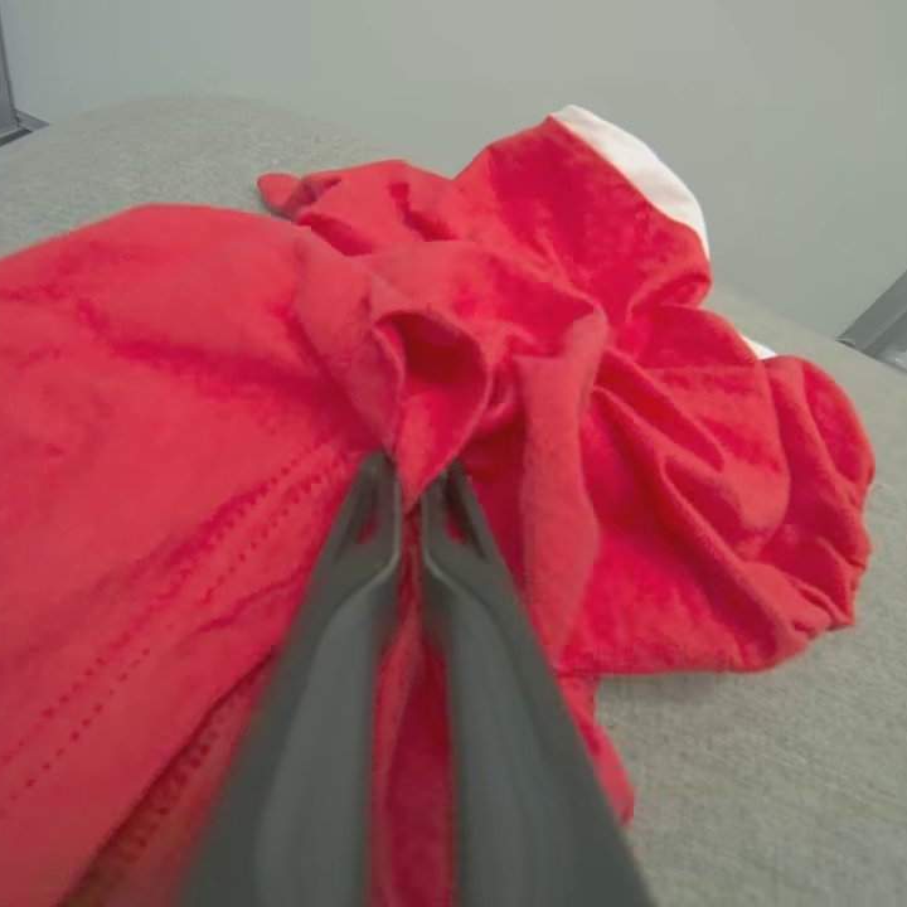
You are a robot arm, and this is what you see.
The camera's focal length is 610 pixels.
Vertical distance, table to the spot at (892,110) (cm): 4.8
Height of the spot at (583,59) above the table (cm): 0.0
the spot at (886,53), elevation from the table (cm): 8.0
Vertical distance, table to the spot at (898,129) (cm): 3.8
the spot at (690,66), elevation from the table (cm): 2.6
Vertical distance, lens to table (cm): 13.9
